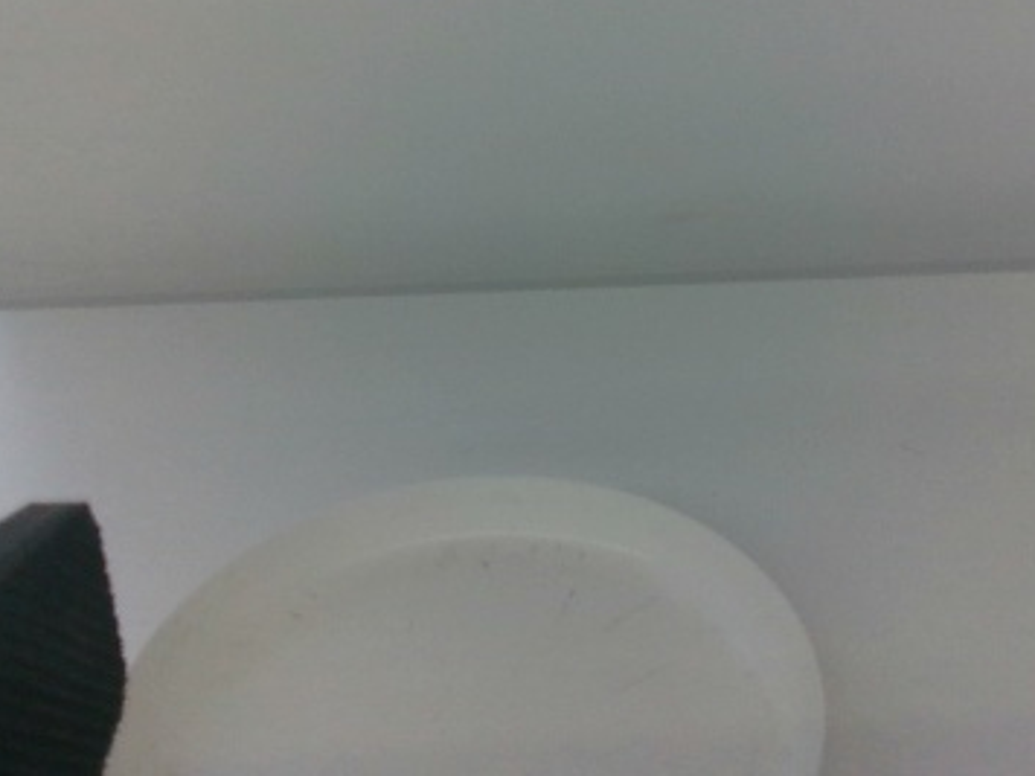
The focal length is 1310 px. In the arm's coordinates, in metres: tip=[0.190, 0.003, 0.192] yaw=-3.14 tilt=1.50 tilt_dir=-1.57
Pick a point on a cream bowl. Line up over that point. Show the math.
Cream bowl: pixel (472, 632)
Going straight down, the gripper lands: below the image
Offset right in the image ≈ -0.037 m
Offset up in the image ≈ 0.204 m
Image right, in the arm's axes = (cos(yaw), sin(yaw)) = (cos(-3.14), sin(-3.14)) = (-1.000, -0.002)
Image up, in the arm's axes = (-sin(yaw), cos(yaw)) = (0.002, -1.000)
Move = offset right · image right + offset up · image up = -0.037 · (-1.000, -0.002) + 0.204 · (0.002, -1.000) = (0.037, -0.204) m
New position = tip + move = (0.190, 0.003) + (0.037, -0.204) = (0.227, -0.201) m
Distance to move = √(0.037² + (-0.204)²) = 0.207 m
Lined up before moving (within 0.02 m)? 0.207 ≥ 0.02, so no
